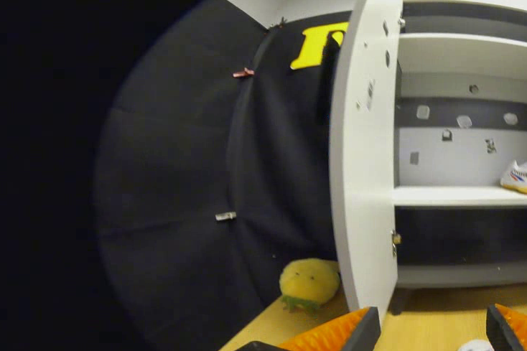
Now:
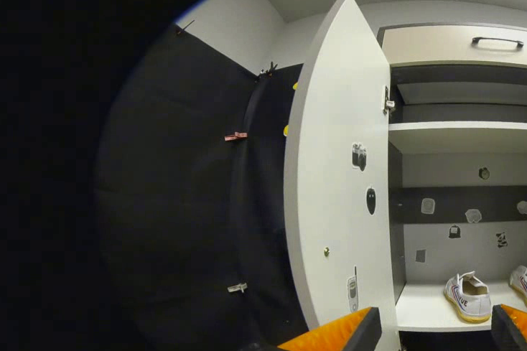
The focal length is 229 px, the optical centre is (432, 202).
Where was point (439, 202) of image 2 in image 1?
[433, 109]
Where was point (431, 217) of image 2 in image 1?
[426, 121]
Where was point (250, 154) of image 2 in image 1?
[256, 89]
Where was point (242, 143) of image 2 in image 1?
[248, 79]
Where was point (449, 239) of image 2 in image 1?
[441, 142]
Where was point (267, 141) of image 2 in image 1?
[273, 77]
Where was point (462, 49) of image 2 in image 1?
out of view
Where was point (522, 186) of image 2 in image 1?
[508, 102]
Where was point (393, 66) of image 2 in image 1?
out of view
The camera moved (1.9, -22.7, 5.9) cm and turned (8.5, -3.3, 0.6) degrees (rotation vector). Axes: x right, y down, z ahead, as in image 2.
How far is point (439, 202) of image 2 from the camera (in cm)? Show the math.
Match in image 1: (433, 109)
Lens distortion: too large to triangulate
Depth ≈ 67.1 cm
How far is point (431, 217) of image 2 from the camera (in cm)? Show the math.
Match in image 1: (426, 121)
Lens distortion: too large to triangulate
Depth ≈ 67.3 cm
